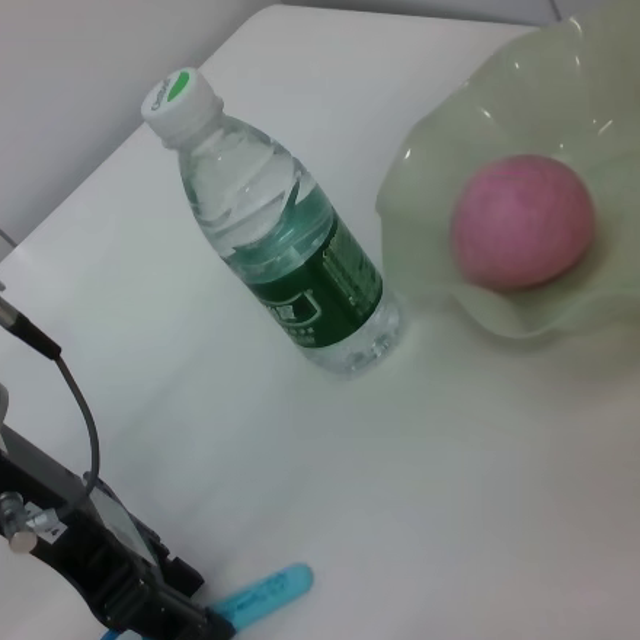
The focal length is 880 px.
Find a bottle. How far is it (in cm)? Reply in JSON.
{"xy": [258, 204], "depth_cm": 39.8}
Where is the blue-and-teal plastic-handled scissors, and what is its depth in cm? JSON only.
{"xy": [268, 595], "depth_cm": 39.8}
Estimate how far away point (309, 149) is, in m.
0.643
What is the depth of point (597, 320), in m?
0.391
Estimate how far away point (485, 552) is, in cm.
36.2
